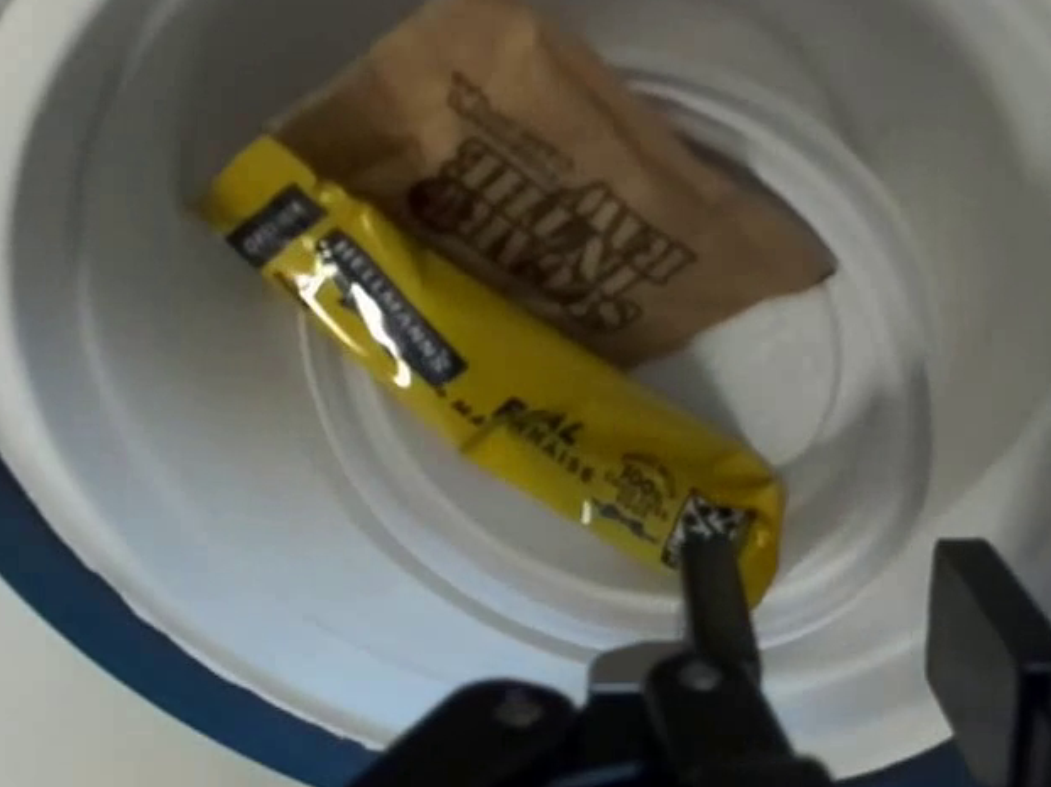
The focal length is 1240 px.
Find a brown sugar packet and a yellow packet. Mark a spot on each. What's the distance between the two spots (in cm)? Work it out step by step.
Brown sugar packet: pixel (563, 173), depth ≈ 15.6 cm
Yellow packet: pixel (529, 392), depth ≈ 17.4 cm
Gap across the image ≈ 2.7 cm
Depth gap = 17.4 - 15.6 = 1.8 cm
Total distance = √(gap across the image² + depth gap²) = √(2.7² + 1.8²) = 3.2 cm
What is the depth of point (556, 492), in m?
0.181
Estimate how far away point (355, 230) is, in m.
0.160
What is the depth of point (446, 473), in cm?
19.8
